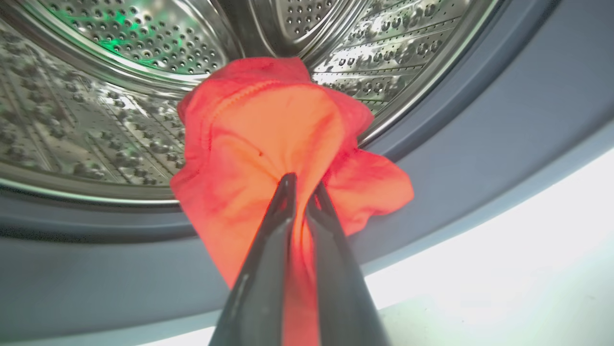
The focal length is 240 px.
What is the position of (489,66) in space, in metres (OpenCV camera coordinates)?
(0.110, -0.060, 0.139)

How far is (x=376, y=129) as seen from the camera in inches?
8.26

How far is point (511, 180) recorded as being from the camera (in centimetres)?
11.9

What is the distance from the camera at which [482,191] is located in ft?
0.423

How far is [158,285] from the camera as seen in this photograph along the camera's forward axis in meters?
0.132

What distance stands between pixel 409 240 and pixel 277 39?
0.370 m

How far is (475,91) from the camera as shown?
145 millimetres

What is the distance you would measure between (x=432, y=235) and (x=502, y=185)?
4.5 cm

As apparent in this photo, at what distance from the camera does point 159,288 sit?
131mm

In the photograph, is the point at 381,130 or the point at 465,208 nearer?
the point at 465,208

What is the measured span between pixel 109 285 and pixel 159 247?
3.3 centimetres

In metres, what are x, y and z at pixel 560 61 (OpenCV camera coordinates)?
(0.119, -0.049, 0.103)

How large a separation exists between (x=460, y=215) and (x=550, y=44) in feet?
0.312

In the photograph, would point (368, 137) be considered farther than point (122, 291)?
Yes

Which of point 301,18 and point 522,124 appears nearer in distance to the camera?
point 522,124

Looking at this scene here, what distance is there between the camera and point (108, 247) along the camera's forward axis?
13.4 centimetres

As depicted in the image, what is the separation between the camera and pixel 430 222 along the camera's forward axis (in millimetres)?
142

